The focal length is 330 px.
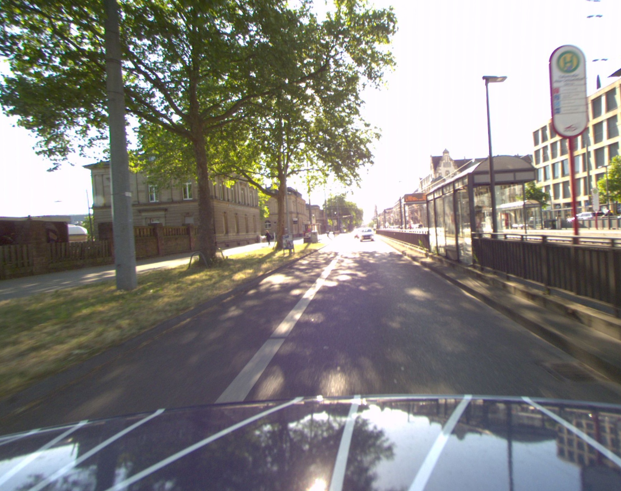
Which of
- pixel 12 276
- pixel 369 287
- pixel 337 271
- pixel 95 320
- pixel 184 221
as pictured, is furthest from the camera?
pixel 184 221

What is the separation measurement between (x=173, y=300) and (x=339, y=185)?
28275 millimetres

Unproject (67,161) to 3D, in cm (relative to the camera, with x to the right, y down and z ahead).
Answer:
(-1118, -401, 1718)

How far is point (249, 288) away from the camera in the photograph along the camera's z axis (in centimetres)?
961

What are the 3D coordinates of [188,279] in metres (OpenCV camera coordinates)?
(-4.17, 1.18, 12.51)

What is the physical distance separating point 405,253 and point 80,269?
17573 millimetres

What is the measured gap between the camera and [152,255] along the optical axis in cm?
2580

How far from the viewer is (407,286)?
28.5 ft

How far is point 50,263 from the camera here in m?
18.1

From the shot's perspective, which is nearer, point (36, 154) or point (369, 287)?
point (369, 287)

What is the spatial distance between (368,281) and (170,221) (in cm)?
3171

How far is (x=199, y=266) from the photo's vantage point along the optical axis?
14.8 meters

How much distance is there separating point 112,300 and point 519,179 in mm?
10950

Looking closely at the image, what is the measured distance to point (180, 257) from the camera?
2562 cm

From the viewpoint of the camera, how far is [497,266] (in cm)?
664

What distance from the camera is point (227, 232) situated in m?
39.6

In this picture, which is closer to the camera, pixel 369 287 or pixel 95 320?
pixel 95 320

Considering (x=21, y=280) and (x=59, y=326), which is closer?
(x=59, y=326)

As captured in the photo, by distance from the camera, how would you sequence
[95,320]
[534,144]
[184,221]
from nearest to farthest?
[95,320]
[184,221]
[534,144]

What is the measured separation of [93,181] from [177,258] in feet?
64.8

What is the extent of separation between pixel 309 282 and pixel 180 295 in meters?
3.58

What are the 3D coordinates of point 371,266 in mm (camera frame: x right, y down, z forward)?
(2663, 883, 13510)

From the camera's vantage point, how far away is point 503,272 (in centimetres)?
627
